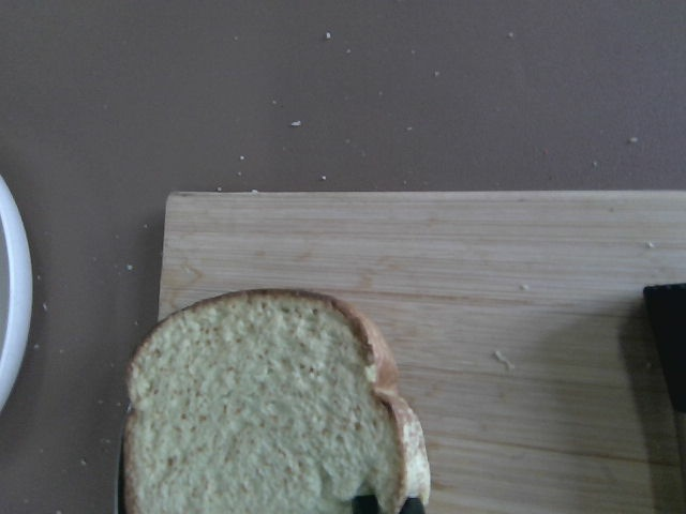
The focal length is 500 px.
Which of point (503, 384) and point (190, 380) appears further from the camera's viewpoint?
point (503, 384)

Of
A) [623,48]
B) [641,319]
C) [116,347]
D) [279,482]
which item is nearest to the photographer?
[279,482]

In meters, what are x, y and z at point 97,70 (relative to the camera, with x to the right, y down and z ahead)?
(-0.126, -0.094, 0.252)

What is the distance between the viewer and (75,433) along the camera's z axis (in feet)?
0.771

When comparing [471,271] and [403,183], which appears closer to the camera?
[471,271]

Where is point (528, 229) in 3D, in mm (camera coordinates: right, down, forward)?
(64, -9, 172)

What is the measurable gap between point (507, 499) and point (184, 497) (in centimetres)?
10.4

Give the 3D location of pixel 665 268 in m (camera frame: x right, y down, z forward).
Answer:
(0.104, 0.004, 0.161)

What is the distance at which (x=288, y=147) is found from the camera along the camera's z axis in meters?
0.219

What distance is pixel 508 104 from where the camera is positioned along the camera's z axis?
0.642 ft

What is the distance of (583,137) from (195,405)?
0.166 metres

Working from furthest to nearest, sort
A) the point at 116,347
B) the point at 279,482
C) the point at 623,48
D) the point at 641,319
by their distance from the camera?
the point at 116,347
the point at 623,48
the point at 641,319
the point at 279,482

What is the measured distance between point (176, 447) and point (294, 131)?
0.136 metres

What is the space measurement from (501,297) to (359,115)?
0.097 m

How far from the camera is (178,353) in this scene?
151 millimetres

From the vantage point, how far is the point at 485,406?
17.0cm

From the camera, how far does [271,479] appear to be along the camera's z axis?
139 millimetres

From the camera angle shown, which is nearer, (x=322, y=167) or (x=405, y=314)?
(x=405, y=314)

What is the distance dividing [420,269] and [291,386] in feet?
0.220

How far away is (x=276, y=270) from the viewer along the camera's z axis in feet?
0.642

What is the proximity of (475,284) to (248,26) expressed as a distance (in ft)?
0.520

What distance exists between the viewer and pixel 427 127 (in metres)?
0.203

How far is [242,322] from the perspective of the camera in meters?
0.147
